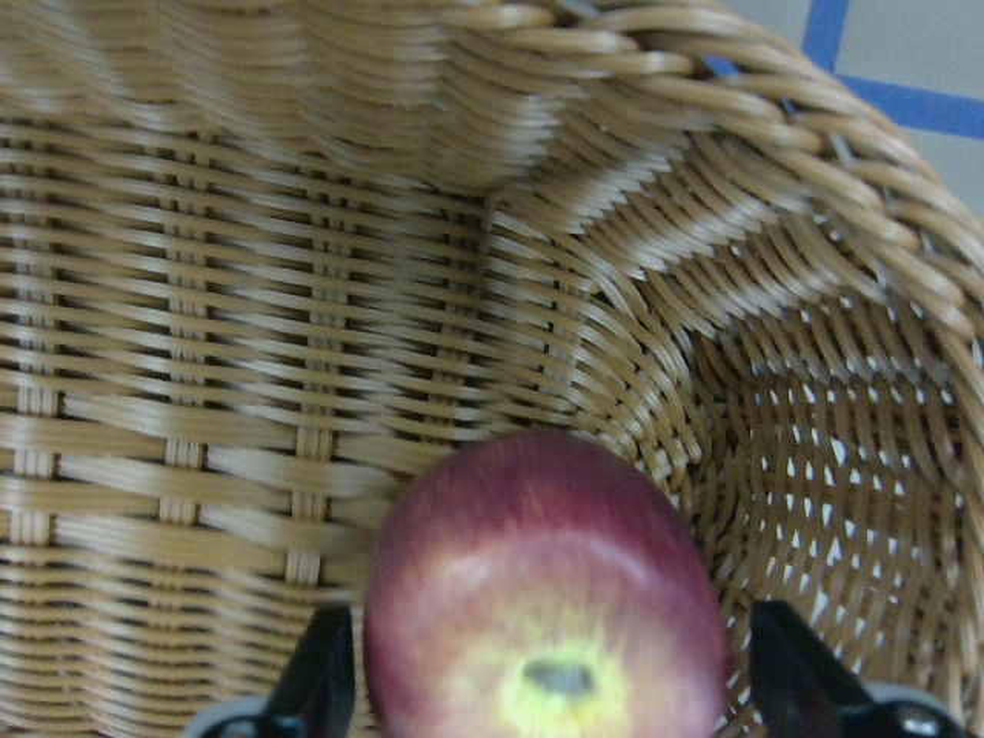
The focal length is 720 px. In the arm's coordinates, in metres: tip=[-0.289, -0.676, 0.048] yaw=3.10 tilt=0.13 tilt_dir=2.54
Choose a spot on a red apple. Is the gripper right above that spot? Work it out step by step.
Red apple: pixel (541, 603)
Going straight down, the gripper lands at: (547, 626)
Gap right in the image ≈ -0.005 m
Gap up in the image ≈ 0.017 m
Image right, in the arm's axes = (cos(yaw), sin(yaw)) = (cos(3.10), sin(3.10)) = (-0.999, 0.042)
Image up, in the arm's axes = (-sin(yaw), cos(yaw)) = (-0.042, -0.999)
Move = gap right * image right + gap up * image up = -0.005 * (-0.999, 0.042) + 0.017 * (-0.042, -0.999) = (0.004, -0.017) m
Target = tip + move = (-0.289, -0.676) + (0.004, -0.017) = (-0.285, -0.693) m
Length of the move = sqrt(0.004^2 + (-0.017)^2) = 0.017 m
Lined up (within 0.02 m)? 0.017 < 0.02, so yes
